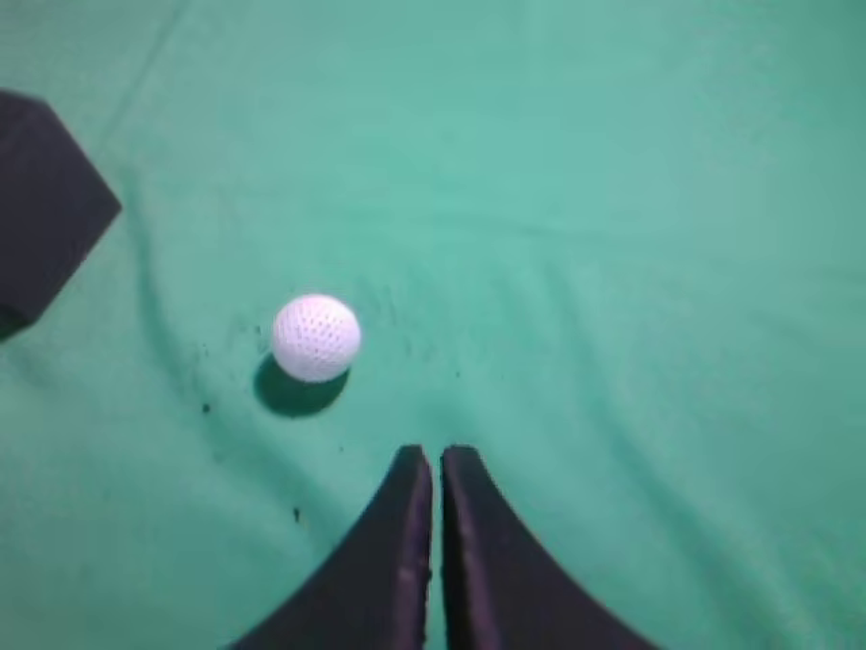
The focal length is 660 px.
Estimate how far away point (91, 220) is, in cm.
34.3
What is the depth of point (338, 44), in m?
0.43
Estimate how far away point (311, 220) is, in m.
0.36
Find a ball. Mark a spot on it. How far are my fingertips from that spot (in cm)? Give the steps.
Where the fingertips would meet: pixel (429, 439), depth ≈ 12.1 cm
Ball: pixel (317, 331), depth ≈ 28.2 cm
Forward = object depth - fingertip depth = 28.2 - 12.1 = 16.1 cm
Right of the fingertips ≈ -4.9 cm
Down from the fingertips ≈ -1.2 cm
Straight-line distance = √(forward² + right² + down²) = √(16.1² + (-4.9)² + (-1.2)²) = 16.9 cm
